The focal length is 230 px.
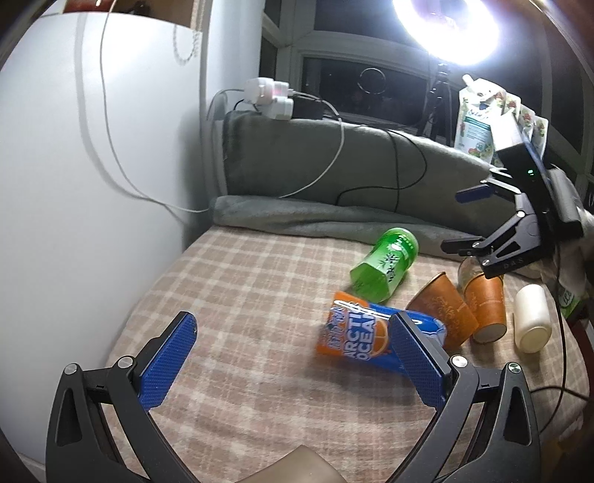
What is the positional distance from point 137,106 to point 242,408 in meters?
0.374

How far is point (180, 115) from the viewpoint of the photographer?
30.8cm

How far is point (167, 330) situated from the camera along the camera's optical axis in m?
0.084

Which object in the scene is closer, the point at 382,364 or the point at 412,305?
the point at 382,364

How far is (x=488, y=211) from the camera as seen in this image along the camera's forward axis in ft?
1.092

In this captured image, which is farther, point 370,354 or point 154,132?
point 154,132

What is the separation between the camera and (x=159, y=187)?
308 millimetres

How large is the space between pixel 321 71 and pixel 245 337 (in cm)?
113.8

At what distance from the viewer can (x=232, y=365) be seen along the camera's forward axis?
0.641ft

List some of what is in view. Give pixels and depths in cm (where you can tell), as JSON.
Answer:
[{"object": "blue-and-orange cup", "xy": [356, 334], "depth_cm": 18.0}, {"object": "white cylinder", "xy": [531, 319]}, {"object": "plaid-covered bed", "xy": [241, 290], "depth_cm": 28.2}]

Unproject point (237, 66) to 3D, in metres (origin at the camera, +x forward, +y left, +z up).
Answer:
(0.407, 0.133, 0.431)

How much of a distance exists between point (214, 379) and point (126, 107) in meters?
0.336

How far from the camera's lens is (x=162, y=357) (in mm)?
70

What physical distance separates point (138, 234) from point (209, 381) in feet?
0.761

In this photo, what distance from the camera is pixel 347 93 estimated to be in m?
0.898

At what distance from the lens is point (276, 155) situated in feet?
1.243

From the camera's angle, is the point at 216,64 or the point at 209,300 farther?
the point at 216,64

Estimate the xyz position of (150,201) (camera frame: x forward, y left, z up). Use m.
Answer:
(0.298, 0.218, 0.070)
